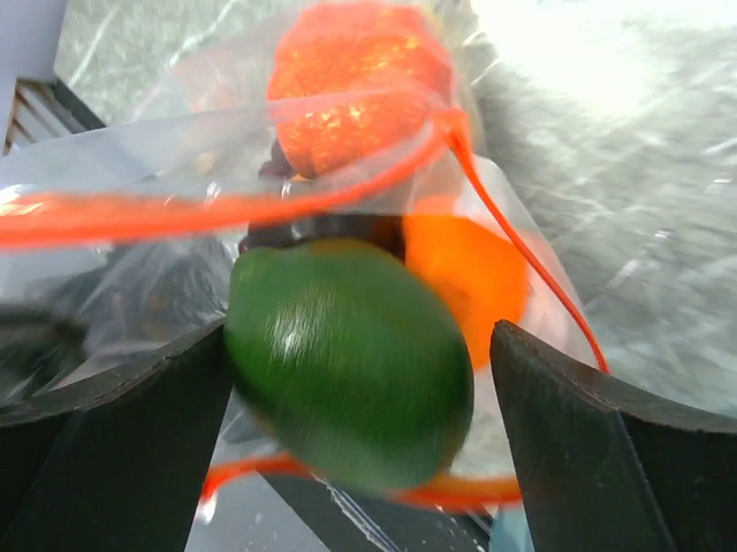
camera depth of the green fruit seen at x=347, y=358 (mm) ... 115
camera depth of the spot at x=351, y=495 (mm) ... 360
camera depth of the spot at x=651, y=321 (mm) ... 243
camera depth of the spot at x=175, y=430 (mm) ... 105
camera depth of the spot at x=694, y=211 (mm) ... 225
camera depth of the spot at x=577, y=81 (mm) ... 237
